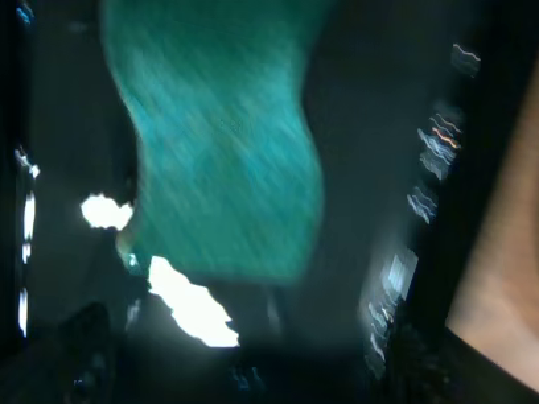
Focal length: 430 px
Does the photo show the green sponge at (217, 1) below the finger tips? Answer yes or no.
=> No.
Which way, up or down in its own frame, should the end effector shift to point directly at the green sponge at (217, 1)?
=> Up.
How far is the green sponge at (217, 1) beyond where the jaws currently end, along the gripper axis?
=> About 7.3 centimetres.
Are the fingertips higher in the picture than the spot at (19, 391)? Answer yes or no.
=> Yes.
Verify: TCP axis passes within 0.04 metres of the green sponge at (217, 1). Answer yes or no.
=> No.
